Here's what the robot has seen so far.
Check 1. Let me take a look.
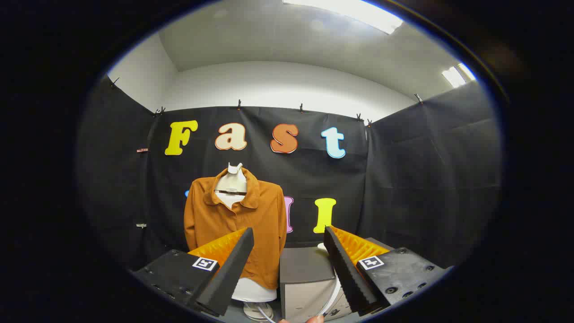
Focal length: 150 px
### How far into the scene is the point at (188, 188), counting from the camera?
Around 0.823 meters

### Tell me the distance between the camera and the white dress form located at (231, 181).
Around 0.564 meters

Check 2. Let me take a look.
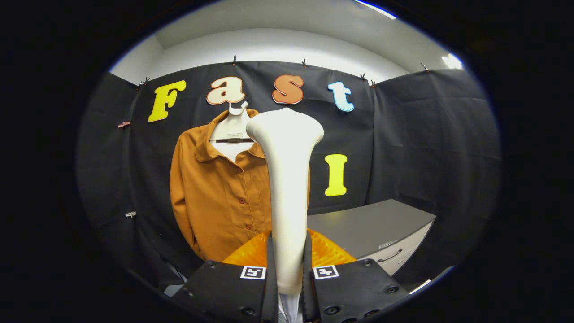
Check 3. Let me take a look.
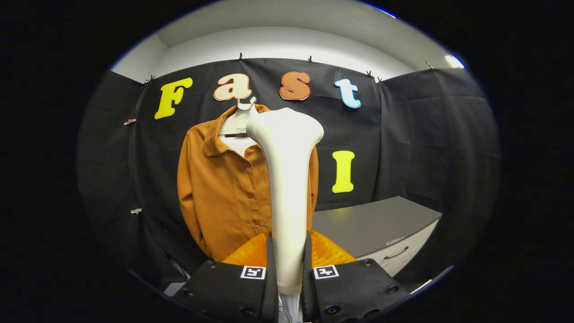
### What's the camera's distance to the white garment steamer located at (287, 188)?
Around 0.117 meters

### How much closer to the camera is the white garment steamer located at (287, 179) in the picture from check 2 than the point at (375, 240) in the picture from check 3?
0.209 meters

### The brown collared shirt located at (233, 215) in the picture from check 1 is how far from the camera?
Around 0.511 meters

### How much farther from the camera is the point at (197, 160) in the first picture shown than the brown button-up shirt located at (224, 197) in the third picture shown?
0.506 meters

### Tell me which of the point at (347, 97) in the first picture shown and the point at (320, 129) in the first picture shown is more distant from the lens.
The point at (347, 97) in the first picture shown

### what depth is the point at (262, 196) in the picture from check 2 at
Around 0.396 meters

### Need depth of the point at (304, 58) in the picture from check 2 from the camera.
Around 0.813 meters

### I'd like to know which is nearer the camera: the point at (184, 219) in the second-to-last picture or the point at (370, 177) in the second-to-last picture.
The point at (184, 219) in the second-to-last picture

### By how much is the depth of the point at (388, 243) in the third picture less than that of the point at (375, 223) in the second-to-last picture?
0.147 meters

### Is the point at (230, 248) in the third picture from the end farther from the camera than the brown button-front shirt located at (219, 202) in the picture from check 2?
No

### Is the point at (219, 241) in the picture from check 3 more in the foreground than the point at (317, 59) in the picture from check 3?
Yes

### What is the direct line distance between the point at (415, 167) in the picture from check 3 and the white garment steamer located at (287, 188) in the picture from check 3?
Around 1.083 meters

